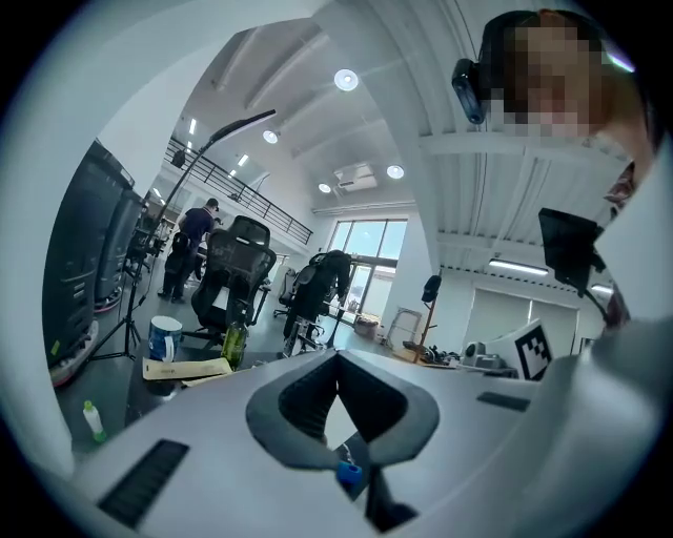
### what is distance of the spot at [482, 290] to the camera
334.3 centimetres.

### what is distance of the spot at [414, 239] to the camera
469.4 centimetres.

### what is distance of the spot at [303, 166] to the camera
586.2 centimetres.

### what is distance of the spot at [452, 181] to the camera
155.1 centimetres.

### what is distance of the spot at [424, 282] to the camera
418.9 centimetres.

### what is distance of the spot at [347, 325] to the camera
526.3 centimetres.

